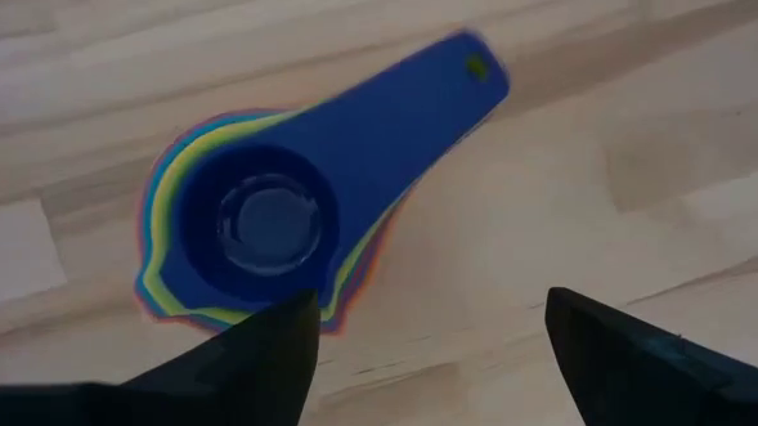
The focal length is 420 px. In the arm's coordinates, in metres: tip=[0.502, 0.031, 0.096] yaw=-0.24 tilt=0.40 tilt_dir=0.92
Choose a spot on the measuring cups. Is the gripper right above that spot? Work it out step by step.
Measuring cups: at (267, 225)
Going straight down, the gripper lands at: (390, 278)
Error right in the image ≈ -0.050 m
Error up in the image ≈ 0.023 m
Image right, in the arm's axes = (cos(yaw), sin(yaw)) = (cos(-0.24), sin(-0.24)) = (0.971, -0.238)
Image up, in the arm's axes = (-sin(yaw), cos(yaw)) = (0.238, 0.971)
Move = error right × image right + error up × image up = -0.050 × (0.971, -0.238) + 0.023 × (0.238, 0.971) = (-0.043, 0.034) m
Goal = tip + move = (0.502, 0.031) + (-0.043, 0.034) = (0.459, 0.065) m
Length of the move = √((-0.043)² + 0.034²) = 0.055 m
Lined up (within 0.02 m)? 0.055 ≥ 0.02, so no
